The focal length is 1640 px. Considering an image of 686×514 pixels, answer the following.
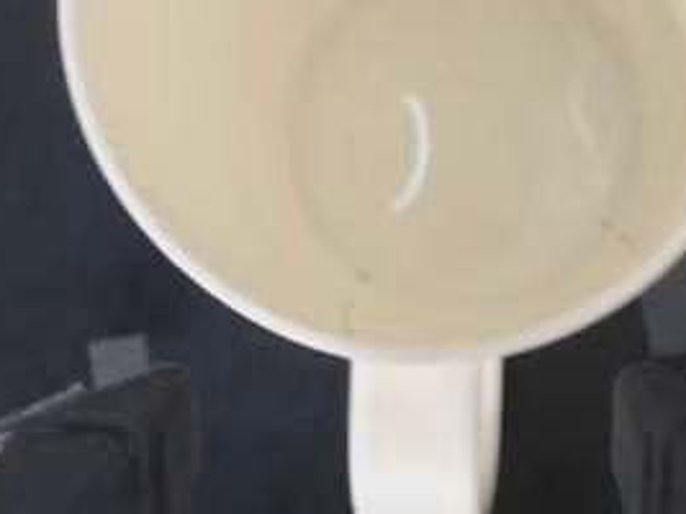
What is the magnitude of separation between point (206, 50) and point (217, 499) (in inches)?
3.05

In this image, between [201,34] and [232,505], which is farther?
[232,505]

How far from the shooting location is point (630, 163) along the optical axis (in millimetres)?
256

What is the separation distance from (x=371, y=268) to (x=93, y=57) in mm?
84

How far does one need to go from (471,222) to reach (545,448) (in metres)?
0.038

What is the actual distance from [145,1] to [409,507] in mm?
69

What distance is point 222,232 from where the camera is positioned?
0.668 ft

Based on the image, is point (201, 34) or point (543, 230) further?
point (543, 230)

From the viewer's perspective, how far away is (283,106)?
0.259 metres

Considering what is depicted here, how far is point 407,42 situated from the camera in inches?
10.40

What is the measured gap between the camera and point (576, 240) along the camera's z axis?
25.7 cm

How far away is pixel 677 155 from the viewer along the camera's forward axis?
21.8cm

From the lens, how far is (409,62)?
26.4 centimetres

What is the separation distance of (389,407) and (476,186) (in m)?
0.078

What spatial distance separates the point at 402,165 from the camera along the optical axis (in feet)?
0.860

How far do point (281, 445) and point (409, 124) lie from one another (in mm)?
55

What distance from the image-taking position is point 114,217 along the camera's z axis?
0.885ft

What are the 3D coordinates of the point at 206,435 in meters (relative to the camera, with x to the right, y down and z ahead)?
(-0.022, 0.029, 0.264)

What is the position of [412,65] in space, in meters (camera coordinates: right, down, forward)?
(0.011, -0.030, 0.264)

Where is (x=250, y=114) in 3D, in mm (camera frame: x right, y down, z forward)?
(-13, -21, 244)
